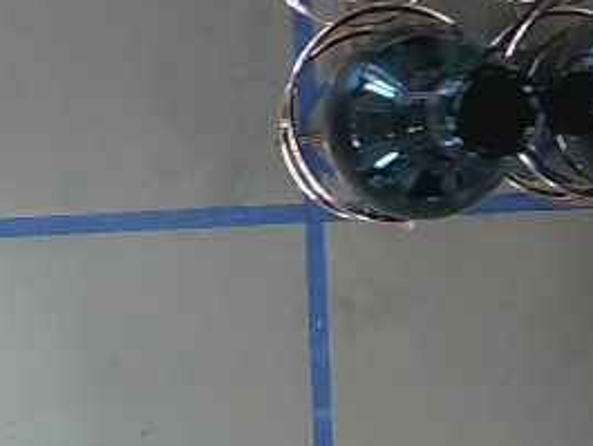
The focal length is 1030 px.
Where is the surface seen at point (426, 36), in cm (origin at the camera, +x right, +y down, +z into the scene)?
(4.5, -6.4, 36.1)

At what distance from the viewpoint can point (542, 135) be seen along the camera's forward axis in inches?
15.99

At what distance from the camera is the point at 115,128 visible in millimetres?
524

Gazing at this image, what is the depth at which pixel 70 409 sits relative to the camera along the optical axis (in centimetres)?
52.7

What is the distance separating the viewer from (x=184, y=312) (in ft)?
1.733

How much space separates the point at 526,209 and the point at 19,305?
26.5 centimetres

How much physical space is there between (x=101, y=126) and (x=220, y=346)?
0.416 feet

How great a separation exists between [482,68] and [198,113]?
270 millimetres

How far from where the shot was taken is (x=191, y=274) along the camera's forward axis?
1.732 ft

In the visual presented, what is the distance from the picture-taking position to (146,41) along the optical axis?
52.3 cm

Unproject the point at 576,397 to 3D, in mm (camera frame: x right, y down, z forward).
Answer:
(146, 91, 539)

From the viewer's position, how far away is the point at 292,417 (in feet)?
1.747

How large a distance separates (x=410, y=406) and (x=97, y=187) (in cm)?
19.7

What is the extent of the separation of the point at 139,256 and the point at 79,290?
0.035 meters

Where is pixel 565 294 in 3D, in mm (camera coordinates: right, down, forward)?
(139, 37, 537)

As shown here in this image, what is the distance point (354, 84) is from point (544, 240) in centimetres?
21.4

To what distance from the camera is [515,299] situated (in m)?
0.536

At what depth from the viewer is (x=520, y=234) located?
0.535m
